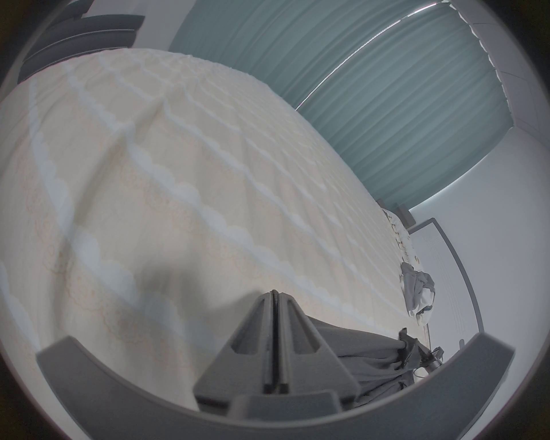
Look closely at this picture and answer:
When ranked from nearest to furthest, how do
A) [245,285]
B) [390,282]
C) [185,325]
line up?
[185,325], [245,285], [390,282]

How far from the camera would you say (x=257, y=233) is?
0.139 meters

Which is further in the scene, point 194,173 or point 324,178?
point 324,178

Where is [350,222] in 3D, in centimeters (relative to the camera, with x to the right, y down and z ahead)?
(18.7, 0.5, 34.0)

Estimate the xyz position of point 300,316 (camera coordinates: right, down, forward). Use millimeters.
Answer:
(13, 49, 67)

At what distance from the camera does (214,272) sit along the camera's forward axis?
0.096m

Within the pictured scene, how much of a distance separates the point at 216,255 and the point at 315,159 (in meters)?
0.410

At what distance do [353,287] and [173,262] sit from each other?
0.240 meters

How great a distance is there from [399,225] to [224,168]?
1518 mm

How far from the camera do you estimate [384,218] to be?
1.016 meters

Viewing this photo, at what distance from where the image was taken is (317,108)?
1.078 m

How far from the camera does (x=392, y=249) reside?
664 millimetres

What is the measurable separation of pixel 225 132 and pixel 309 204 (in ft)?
0.552

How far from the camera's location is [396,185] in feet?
4.359

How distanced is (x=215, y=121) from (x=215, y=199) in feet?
0.476

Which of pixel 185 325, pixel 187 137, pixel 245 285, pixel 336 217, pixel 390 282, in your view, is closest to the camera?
pixel 185 325

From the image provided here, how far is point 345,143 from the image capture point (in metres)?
1.223

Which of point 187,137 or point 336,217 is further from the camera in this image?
point 336,217

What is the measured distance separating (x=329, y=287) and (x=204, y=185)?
17.9cm

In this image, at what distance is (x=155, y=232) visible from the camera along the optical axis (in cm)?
8.2

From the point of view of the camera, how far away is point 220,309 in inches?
3.38

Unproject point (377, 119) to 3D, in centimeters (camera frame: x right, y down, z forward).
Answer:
(91.4, -88.2, 98.5)

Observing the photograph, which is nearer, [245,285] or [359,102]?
[245,285]
